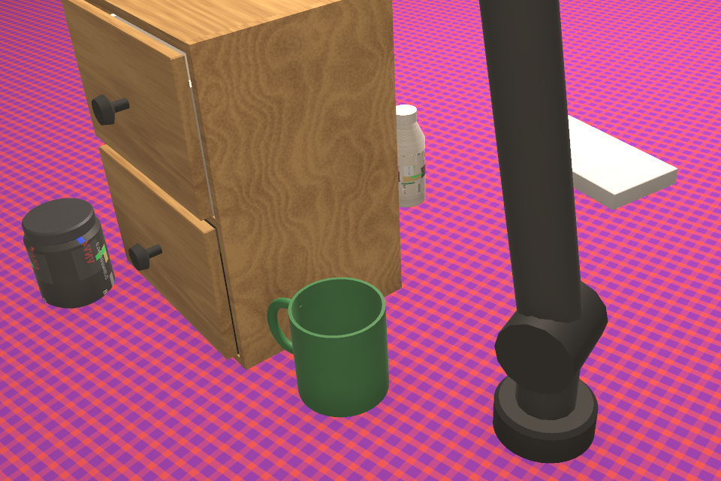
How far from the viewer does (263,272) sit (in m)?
0.767

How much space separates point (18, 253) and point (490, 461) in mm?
622

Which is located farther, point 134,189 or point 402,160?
point 402,160

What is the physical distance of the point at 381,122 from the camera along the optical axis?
782mm

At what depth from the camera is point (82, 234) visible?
86.5 centimetres

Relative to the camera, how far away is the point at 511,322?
0.645 meters

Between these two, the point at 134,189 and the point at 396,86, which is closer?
the point at 134,189

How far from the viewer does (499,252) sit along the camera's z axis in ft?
3.109

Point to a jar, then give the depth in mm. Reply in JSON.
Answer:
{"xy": [67, 252], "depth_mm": 859}

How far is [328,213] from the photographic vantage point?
787 mm

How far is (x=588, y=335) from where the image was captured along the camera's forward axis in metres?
0.642

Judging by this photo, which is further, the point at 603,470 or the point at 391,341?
the point at 391,341

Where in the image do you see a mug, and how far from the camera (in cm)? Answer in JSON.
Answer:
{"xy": [337, 361], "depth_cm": 71.0}

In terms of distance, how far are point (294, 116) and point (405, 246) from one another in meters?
0.297

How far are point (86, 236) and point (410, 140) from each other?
0.383 metres

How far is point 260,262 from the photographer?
76.0 cm

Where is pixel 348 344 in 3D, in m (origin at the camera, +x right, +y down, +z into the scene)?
(-0.010, 0.087, 0.701)

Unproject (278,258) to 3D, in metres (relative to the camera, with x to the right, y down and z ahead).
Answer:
(-0.076, 0.017, 0.771)

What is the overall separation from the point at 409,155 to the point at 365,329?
0.349m
